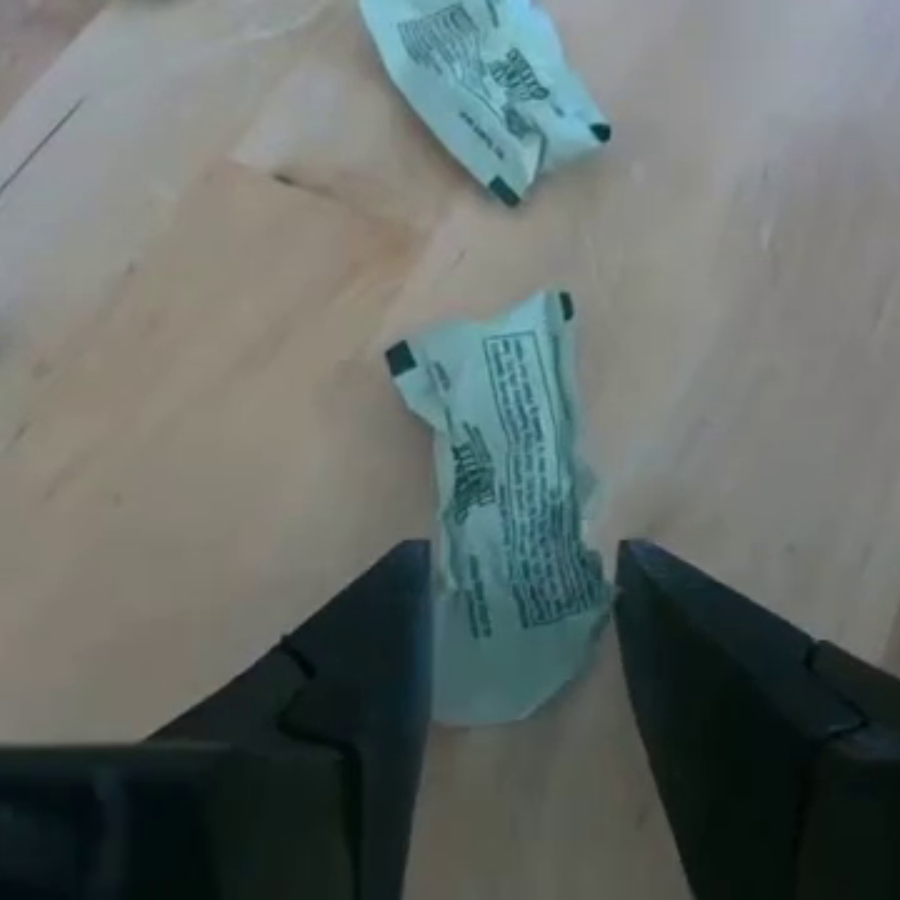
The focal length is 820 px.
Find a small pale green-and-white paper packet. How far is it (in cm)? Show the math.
Pixel: (483, 373)
Endpoints: (480, 324), (530, 711)
Size in pixels = √((530 − 480)² + (711 − 324)²) = 390 px
Actual size ≈ 5.7 cm
Distance = focal length × actual size ÷ size in pixels = 820 × 5.7 ÷ 390 = 12.0 cm
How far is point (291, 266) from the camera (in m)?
0.138
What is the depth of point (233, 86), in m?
0.155
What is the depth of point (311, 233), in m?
0.140
